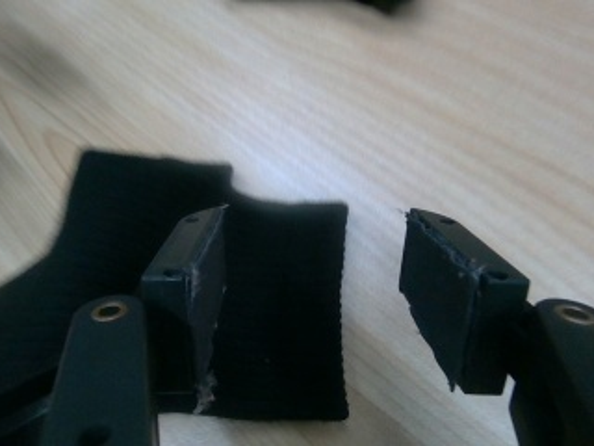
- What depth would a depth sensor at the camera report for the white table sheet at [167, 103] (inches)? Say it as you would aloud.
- Not in the image
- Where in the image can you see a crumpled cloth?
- [271, 307]
